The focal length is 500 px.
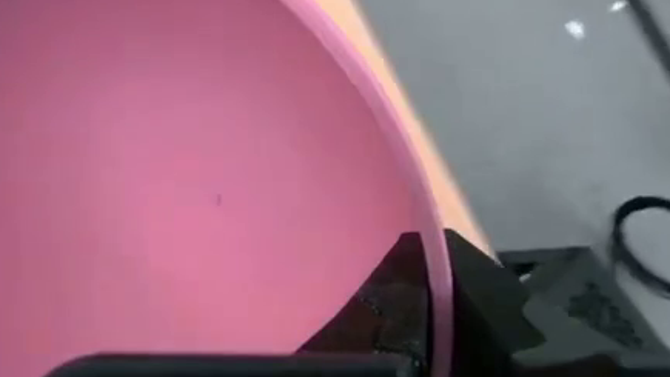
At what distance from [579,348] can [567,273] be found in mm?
712

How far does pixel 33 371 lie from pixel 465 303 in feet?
0.418

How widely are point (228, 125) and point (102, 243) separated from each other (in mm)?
52

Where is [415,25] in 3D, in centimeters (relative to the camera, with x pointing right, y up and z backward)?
(20.6, 41.8, -125.3)

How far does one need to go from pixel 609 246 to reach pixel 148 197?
1.335 meters

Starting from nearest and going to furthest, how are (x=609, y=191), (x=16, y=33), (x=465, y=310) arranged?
(x=465, y=310) → (x=16, y=33) → (x=609, y=191)

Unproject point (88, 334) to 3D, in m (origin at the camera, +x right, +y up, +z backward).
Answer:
(-0.069, -0.041, -0.148)

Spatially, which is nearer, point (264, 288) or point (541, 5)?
point (264, 288)

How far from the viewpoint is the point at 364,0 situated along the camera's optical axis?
4.082ft

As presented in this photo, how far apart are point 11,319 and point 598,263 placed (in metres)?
0.734

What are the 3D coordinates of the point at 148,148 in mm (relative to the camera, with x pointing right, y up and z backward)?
(-52, 11, -143)

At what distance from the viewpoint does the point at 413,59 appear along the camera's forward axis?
1239mm

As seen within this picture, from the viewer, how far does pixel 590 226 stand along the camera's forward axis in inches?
48.89

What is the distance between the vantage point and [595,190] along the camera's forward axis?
125.6 cm

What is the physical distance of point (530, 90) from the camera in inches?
50.03

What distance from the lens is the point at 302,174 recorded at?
13.2 centimetres

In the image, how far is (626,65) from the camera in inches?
51.87

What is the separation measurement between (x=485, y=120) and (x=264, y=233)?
118.8 cm

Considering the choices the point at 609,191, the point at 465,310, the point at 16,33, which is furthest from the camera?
the point at 609,191

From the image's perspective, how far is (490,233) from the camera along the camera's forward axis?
3.954 ft

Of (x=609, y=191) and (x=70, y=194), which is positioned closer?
(x=70, y=194)

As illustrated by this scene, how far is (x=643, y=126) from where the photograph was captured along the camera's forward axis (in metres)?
1.299

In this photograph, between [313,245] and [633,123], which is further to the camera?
[633,123]
